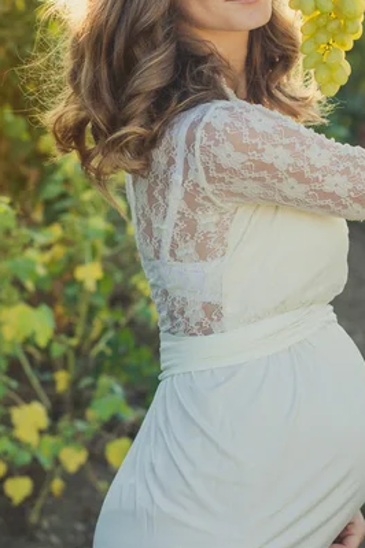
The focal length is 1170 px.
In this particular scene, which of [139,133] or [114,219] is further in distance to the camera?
[114,219]

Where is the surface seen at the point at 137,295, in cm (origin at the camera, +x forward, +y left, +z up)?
(433, 16, -8)

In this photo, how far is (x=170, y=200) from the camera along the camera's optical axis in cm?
177

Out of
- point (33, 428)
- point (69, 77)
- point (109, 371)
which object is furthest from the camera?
point (109, 371)

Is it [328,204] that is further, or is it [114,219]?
[114,219]

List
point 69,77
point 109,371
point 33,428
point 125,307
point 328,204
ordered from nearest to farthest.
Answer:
1. point 328,204
2. point 69,77
3. point 33,428
4. point 109,371
5. point 125,307

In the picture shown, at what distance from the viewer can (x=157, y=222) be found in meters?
1.82

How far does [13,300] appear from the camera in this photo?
10.7 ft

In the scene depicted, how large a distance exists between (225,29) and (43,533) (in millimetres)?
2249

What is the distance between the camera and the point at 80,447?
338 cm

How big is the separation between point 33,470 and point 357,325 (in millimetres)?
2338

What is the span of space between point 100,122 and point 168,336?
0.37 meters

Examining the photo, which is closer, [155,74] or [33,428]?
[155,74]

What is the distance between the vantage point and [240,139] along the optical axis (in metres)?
1.68

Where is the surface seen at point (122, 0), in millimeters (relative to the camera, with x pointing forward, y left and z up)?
(1869, 95, 437)

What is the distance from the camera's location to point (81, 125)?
2.09 metres

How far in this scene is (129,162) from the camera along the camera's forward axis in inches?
71.1

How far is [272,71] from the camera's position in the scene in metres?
2.16

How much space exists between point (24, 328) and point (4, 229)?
1.09ft

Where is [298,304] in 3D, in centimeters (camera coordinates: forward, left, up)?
(184, -18, -5)

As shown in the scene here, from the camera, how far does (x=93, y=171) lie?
2034 mm

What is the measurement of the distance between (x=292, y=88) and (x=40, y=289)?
7.79ft

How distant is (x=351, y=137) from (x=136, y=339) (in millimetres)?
3305
